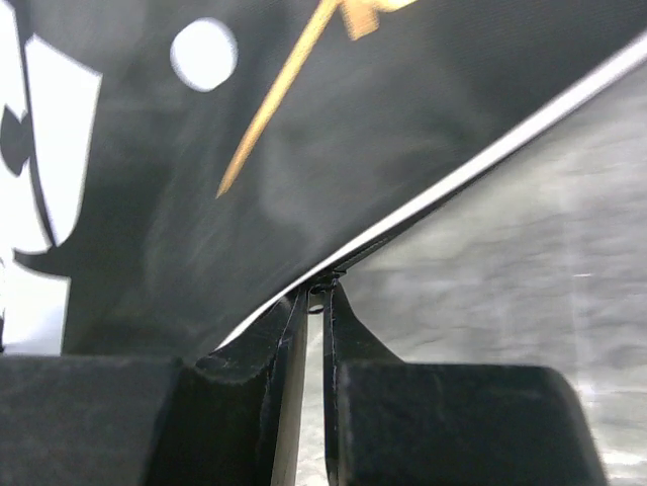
<question>Please report how much more distance separates the camera from the surface at (233,223) than from the surface at (387,99). I need it in cm. Reply in plain English.</question>
<answer>Something like 3.3 centimeters.</answer>
<question>Please report how much more distance separates the camera from the surface at (377,185) than from the surface at (261,456). I need it in cm. Reply in plain English.</question>
<answer>Something like 6.9 centimeters.</answer>
<question>Now find how far the surface at (261,456) is from the surface at (183,177). I need it in cm. Reply in plain English.</question>
<answer>I'd say 11.9 centimeters.</answer>
<question>between the surface at (183,177) and the surface at (526,318) which is further from camera
Reply in plain English.</question>
<answer>The surface at (183,177) is the farther one.</answer>
<question>Looking at this photo, what's the depth of the surface at (616,452) in cm? Reply in plain English.</question>
<answer>It's roughly 13.8 centimeters from the lens.</answer>
